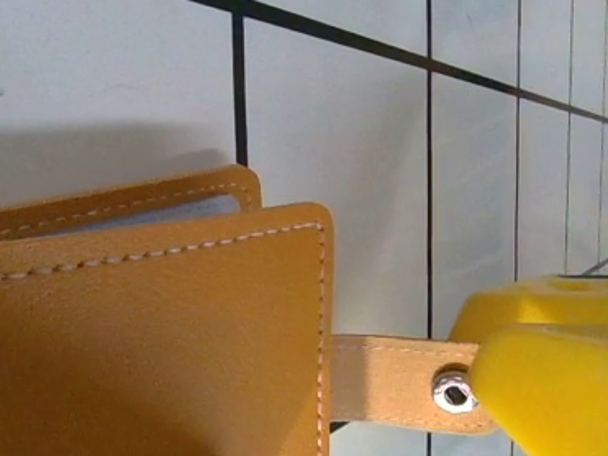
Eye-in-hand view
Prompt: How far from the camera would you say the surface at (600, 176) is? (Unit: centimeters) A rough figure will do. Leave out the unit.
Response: 47

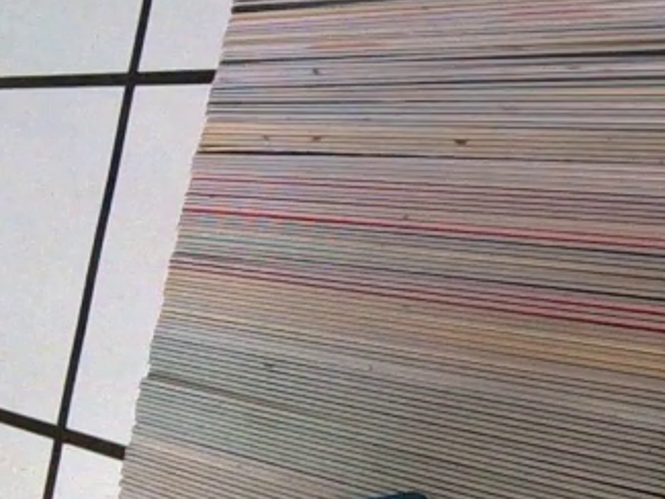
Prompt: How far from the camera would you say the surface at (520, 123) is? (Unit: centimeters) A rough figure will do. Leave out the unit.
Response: 10

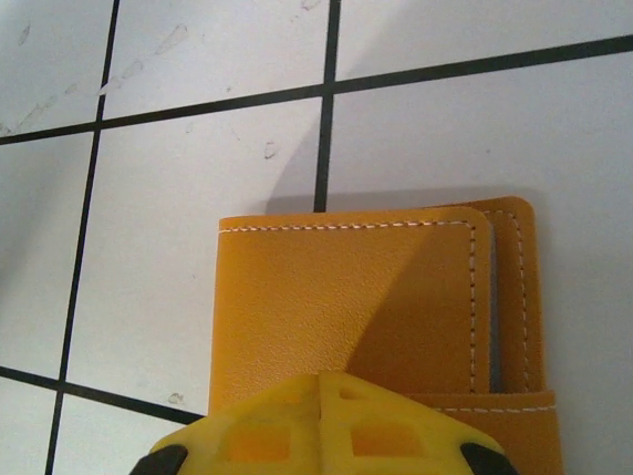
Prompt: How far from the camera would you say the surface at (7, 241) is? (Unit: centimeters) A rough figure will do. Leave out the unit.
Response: 17

